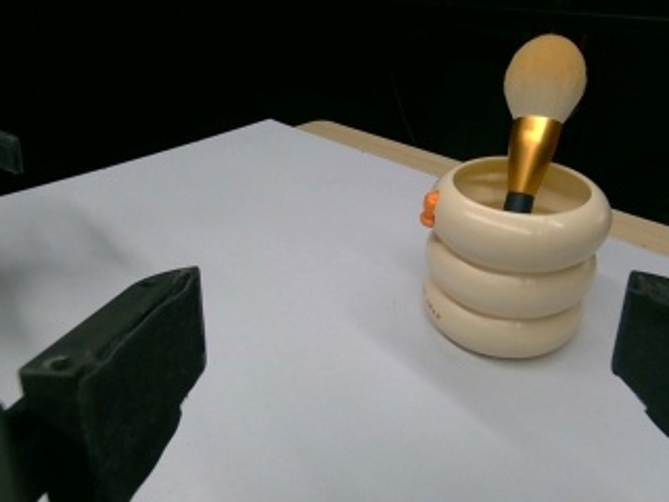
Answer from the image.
Question: Estimate depth: pixel column 536, row 118.
Answer: 0.262 metres

Question: Depth to pixel column 575, row 145, please.
Answer: 1.543 metres

Question: What's the z-distance of pixel column 532, row 417 from the camera?
Answer: 0.239 metres

Question: Pixel column 590, row 283 is less than 0.36 metres from camera, true? Yes or no?
Answer: yes

Question: Report the depth difference of pixel column 615, row 157 with respect to pixel column 235, row 203.
Answer: 0.884 metres

Question: Quick one: depth of pixel column 644, row 55?
Answer: 1.162 metres

